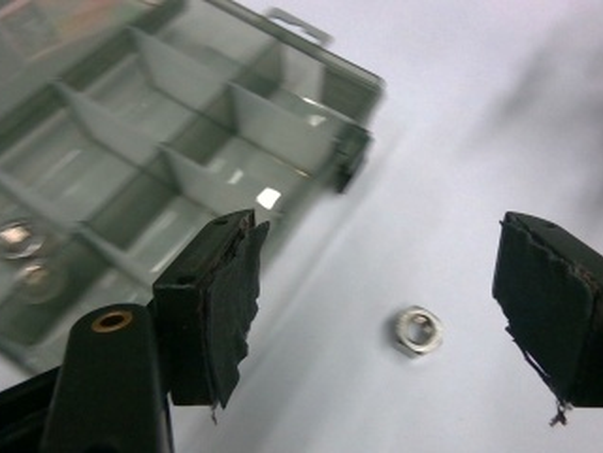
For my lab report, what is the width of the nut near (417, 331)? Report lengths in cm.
2 cm.
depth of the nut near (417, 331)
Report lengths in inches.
8 in.
